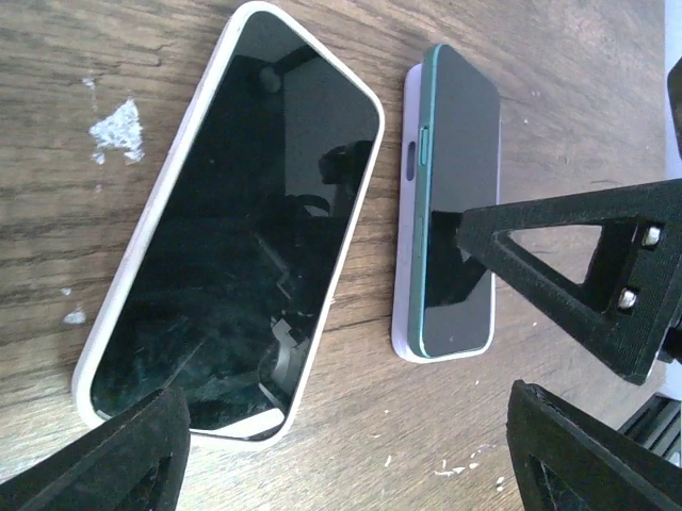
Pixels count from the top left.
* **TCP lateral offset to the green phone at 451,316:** right: 51mm
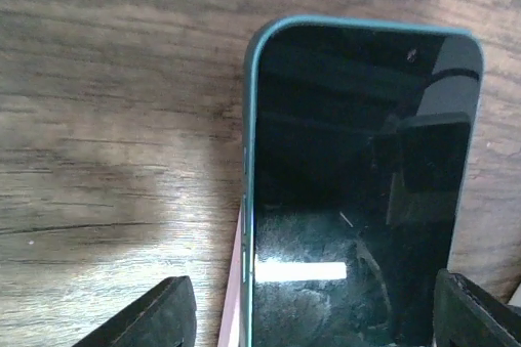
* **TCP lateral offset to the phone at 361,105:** right: 12mm
